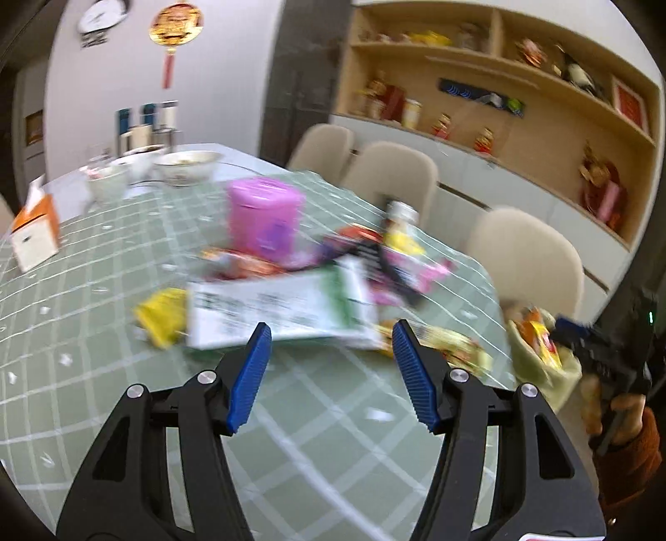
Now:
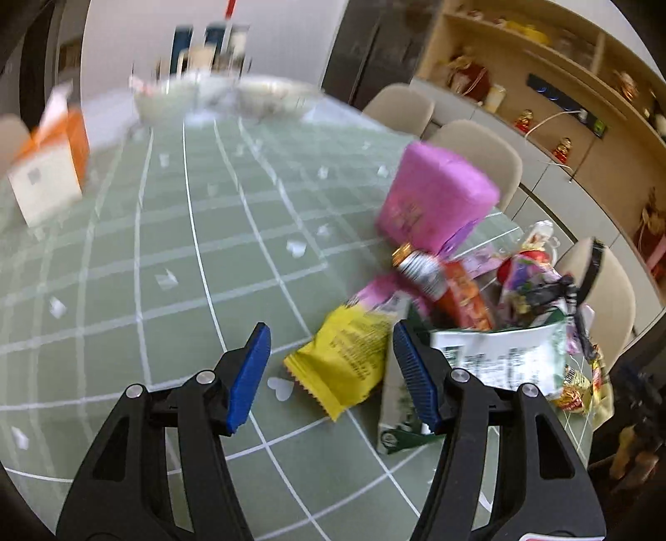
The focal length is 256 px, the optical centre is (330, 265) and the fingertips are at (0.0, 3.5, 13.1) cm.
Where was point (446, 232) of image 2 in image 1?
[254, 235]
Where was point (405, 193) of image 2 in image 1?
[232, 218]
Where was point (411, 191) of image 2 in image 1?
[233, 216]
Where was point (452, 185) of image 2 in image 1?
[244, 204]
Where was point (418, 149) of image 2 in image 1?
[236, 185]
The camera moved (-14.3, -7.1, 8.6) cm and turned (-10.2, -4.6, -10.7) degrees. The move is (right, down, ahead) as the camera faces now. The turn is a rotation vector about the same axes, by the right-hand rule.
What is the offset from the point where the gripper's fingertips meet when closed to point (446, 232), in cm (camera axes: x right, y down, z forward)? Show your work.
In image 1: (254, 235)
Lens distortion: too large to triangulate
Depth by eye ≈ 19.0 cm
Right of the camera ≈ 9.3 cm
Down from the camera ≈ -2.7 cm
From the fingertips = (right, down, depth) − fingertips = (9.3, -2.7, 19.0) − (0.0, 3.5, 13.1) = (9.3, -6.2, 5.9) cm
Between the fingers? no
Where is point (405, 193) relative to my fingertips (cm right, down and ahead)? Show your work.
In image 1: (232, 218)
Lens distortion: too large to triangulate
Depth by eye ≈ 20.4 cm
Right of the camera ≈ 6.3 cm
Down from the camera ≈ -6.1 cm
From the fingertips = (right, down, depth) − fingertips = (6.3, -6.1, 20.4) − (0.0, 3.5, 13.1) = (6.3, -9.6, 7.3) cm
Between the fingers? no
